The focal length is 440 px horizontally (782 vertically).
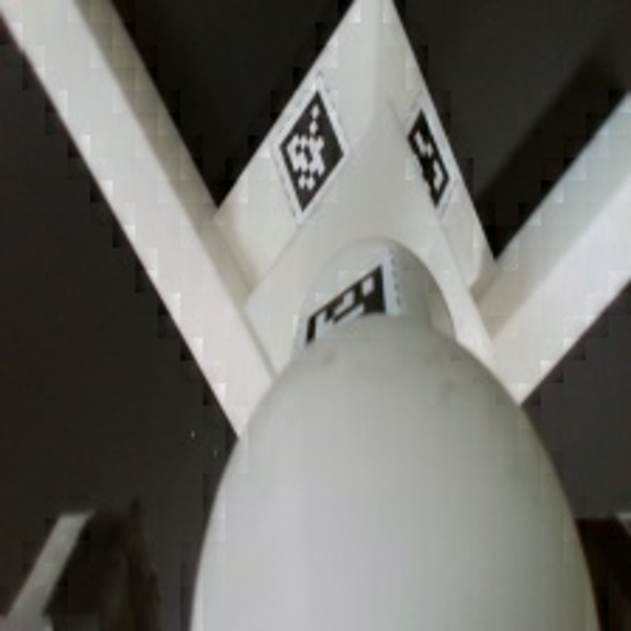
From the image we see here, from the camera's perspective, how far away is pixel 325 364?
0.065 metres

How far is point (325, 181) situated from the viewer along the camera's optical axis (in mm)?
170

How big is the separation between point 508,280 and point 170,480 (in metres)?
0.165

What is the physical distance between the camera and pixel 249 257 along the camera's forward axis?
0.188 meters

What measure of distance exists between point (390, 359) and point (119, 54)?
0.473 ft

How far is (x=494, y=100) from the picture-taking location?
0.185 meters

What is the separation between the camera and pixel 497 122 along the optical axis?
187 mm

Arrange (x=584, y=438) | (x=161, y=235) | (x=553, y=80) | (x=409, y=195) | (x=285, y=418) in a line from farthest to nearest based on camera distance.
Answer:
(x=584, y=438)
(x=553, y=80)
(x=161, y=235)
(x=409, y=195)
(x=285, y=418)

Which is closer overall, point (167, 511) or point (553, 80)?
point (553, 80)

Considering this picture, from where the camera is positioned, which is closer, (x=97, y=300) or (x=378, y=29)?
(x=378, y=29)

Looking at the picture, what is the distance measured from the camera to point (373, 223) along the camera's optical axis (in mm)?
132

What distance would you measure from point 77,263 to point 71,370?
3.0cm

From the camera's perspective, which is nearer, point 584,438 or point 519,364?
point 519,364

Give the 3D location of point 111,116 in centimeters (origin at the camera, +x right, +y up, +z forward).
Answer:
(-7.3, 3.8, 15.6)

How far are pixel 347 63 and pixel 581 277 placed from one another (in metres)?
0.100

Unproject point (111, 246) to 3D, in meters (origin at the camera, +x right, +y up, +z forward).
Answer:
(-0.092, 0.016, 0.197)

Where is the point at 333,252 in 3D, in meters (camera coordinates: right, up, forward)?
(0.004, 0.010, 0.133)

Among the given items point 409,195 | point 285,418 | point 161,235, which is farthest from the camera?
point 161,235

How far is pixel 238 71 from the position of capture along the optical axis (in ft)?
0.598

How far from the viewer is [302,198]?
0.567 ft

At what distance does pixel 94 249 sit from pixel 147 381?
0.134ft

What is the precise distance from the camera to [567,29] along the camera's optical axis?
0.180 m
